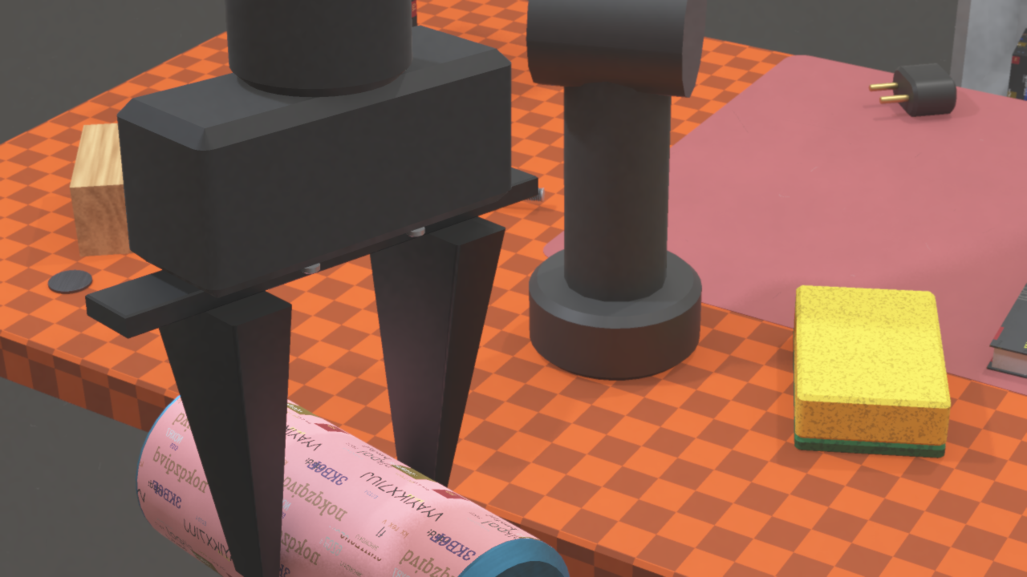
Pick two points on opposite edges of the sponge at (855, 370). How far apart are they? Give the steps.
True span: about 6.6 cm
Opposite edges: (793, 368), (946, 375)
Apparent span = sqrt((946 - 793)^2 + (375 - 368)^2) = 153 px
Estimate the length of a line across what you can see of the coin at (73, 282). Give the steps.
True span: about 2.3 cm
Opposite edges: (48, 282), (91, 282)
Apparent span = 91 - 48 = 43 px
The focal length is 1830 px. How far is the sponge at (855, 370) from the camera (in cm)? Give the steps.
Distance from the camera = focal length * true span / apparent span = 1830 * 6.6 / 153 = 78.9 cm
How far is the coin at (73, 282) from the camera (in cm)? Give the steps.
Distance from the camera = focal length * true span / apparent span = 1830 * 2.3 / 43 = 97.9 cm
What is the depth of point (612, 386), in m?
0.85
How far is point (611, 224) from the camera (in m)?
0.83
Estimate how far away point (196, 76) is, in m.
1.19
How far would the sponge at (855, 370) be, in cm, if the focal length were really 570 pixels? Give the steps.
Distance from the camera = focal length * true span / apparent span = 570 * 6.6 / 153 = 24.6 cm
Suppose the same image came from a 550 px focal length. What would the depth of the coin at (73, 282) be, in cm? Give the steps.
Distance from the camera = focal length * true span / apparent span = 550 * 2.3 / 43 = 29.4 cm
